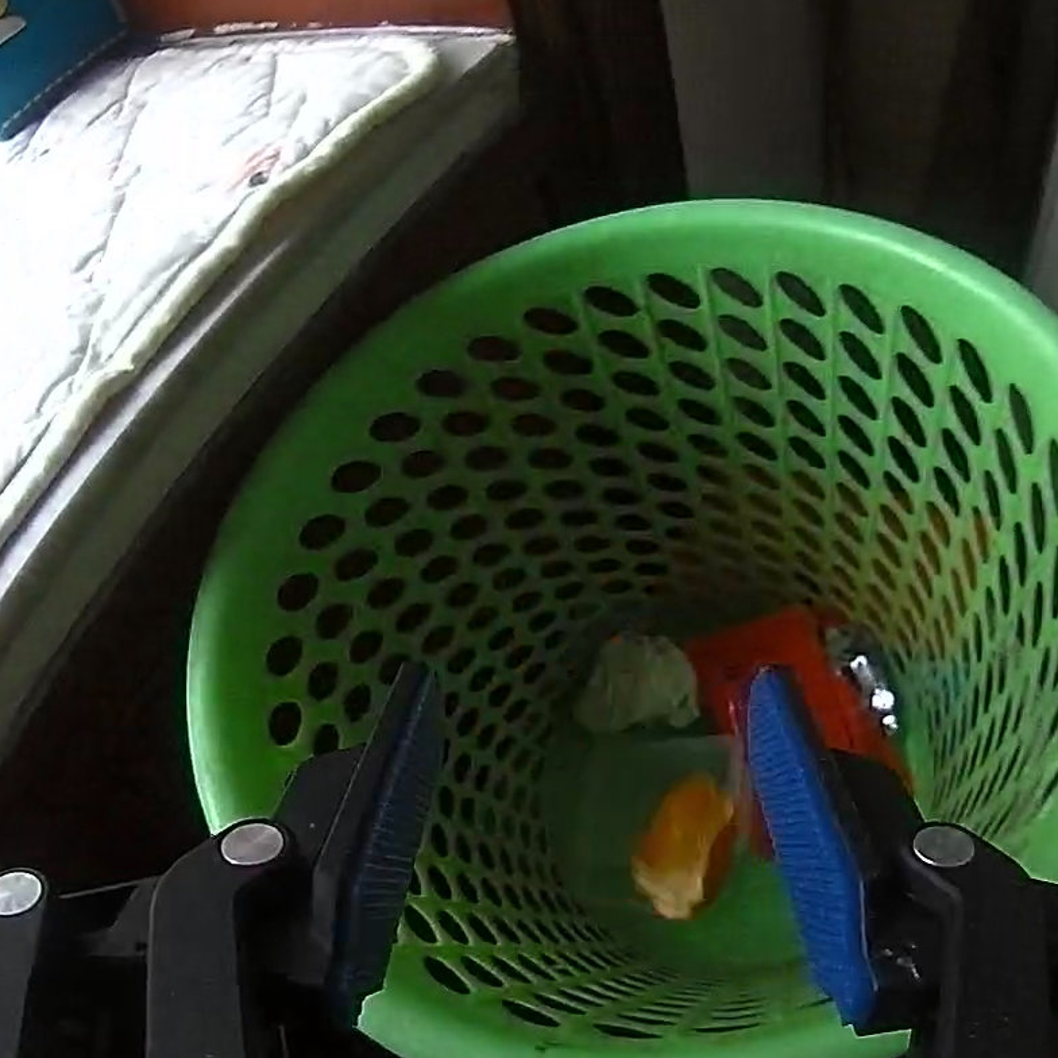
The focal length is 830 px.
Figure out whether the orange scrap or the bin is nearer the camera.
Answer: the bin
Please give distance of the pale crumpled wad at (640, 680) from the bin at (684, 253). I need it in inches.
Answer: 8.1 inches
Jaw opening for the pale crumpled wad, in inches?
Answer: 2.2 inches
